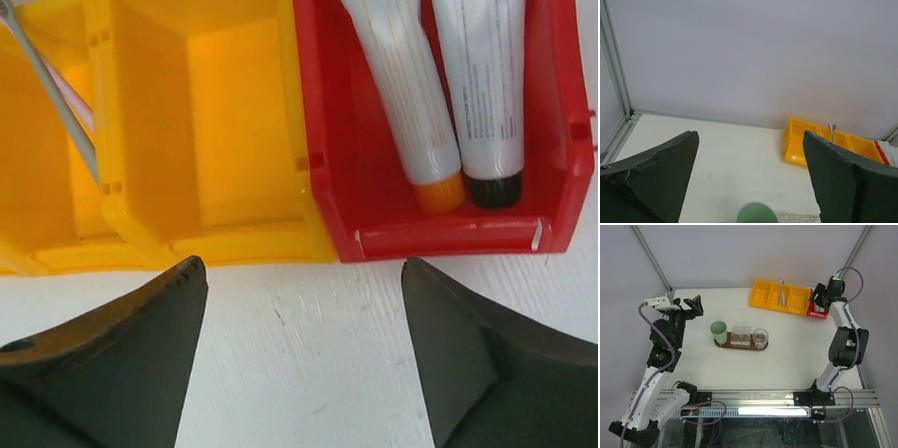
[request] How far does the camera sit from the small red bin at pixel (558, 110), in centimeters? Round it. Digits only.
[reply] 18
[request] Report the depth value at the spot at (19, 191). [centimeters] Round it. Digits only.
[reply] 32
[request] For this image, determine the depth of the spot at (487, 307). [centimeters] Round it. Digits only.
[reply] 10
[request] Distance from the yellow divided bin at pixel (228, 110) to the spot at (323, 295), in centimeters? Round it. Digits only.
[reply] 14
